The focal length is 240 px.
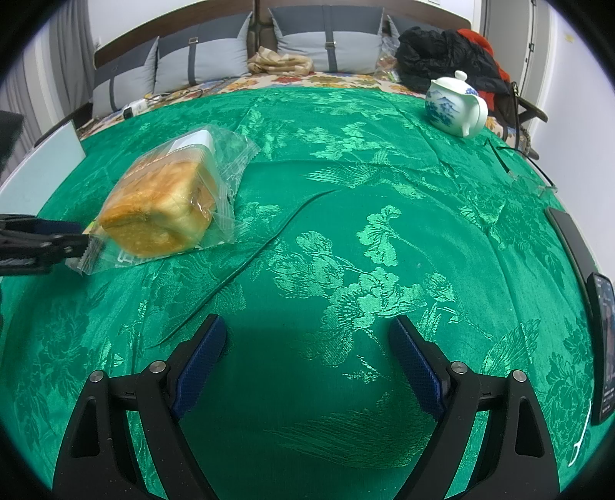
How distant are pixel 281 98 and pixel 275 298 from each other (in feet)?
1.214

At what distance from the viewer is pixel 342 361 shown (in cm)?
10.4

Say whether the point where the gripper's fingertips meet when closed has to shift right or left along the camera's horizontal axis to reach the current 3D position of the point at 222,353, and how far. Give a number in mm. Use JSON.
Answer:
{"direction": "left", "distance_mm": 42}

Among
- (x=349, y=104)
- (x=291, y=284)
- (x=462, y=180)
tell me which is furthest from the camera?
(x=349, y=104)

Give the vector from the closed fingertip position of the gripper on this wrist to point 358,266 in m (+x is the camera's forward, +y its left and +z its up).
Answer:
(0.008, -0.030, 0.030)

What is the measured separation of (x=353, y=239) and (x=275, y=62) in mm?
1094

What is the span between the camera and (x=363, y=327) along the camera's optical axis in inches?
4.50

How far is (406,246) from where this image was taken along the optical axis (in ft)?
0.474

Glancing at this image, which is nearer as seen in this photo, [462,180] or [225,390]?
[225,390]

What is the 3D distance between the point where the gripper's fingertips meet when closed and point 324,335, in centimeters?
1.9

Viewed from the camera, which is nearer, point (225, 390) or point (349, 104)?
point (225, 390)

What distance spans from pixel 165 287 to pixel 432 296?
0.528 feet

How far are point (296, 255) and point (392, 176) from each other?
0.396 feet

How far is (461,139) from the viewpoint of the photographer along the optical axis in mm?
271

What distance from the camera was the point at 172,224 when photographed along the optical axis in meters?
0.121

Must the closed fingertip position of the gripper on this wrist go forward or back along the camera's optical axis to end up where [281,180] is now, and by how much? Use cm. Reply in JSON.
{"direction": "forward", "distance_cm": 5.9}

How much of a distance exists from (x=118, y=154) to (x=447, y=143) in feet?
1.641

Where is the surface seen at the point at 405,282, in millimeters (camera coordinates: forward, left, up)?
(129, -59, -16)

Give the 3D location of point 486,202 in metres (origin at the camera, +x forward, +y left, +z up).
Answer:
(0.177, -0.178, 0.051)

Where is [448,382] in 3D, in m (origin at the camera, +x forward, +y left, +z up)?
(0.062, -0.050, -0.044)

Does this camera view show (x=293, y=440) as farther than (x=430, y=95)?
No

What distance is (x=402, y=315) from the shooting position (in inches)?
4.25

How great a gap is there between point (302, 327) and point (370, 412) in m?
0.055

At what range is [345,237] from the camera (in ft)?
0.493

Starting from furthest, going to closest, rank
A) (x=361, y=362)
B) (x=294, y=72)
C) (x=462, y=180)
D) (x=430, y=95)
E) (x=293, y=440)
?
(x=294, y=72), (x=430, y=95), (x=462, y=180), (x=361, y=362), (x=293, y=440)

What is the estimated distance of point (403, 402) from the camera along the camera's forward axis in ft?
0.292

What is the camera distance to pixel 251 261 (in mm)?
140
